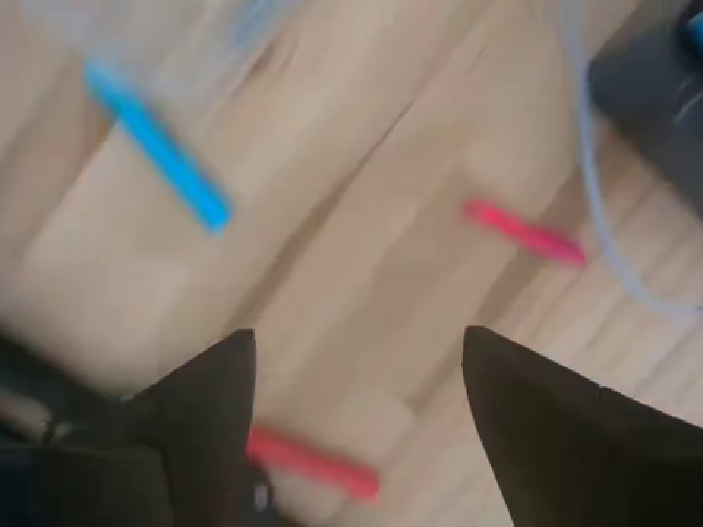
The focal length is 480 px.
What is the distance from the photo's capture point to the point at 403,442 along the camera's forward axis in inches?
13.43

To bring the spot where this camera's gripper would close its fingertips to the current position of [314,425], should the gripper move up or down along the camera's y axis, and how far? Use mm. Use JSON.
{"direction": "down", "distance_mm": 94}

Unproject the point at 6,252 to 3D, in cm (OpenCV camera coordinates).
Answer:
(-22.3, -0.7, 28.8)

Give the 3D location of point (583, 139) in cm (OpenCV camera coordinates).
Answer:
(15.2, -8.1, 32.2)

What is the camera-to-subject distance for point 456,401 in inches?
13.42

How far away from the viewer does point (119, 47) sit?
27.8 cm

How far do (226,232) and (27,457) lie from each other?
0.915ft

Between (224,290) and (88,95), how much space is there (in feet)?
0.48

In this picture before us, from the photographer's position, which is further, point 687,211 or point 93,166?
point 687,211

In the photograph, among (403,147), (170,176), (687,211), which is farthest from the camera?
(687,211)

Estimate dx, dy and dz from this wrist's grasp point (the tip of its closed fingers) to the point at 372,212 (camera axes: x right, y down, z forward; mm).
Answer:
(11, -52, 203)

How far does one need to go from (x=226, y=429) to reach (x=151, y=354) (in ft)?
0.85

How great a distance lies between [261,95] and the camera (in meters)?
0.29

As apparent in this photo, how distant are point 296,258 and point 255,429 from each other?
124 mm

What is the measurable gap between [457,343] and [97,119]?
10.92 inches

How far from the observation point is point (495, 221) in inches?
12.47

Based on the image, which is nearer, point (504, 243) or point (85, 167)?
point (85, 167)

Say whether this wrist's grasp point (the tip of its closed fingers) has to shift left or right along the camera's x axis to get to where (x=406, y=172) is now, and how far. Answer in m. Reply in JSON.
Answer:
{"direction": "right", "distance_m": 0.033}

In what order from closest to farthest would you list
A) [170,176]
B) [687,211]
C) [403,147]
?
[170,176]
[403,147]
[687,211]

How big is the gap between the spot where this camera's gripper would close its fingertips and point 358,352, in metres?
0.22

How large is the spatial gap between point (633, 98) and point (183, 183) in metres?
0.29

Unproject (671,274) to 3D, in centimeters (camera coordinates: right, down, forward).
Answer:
(22.3, 0.8, 34.5)

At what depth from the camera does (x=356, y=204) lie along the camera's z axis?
311 mm

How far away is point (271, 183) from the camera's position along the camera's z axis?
0.991ft

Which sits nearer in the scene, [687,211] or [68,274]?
[68,274]

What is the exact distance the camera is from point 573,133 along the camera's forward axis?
0.32 meters

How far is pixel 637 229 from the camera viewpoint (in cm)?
33.7
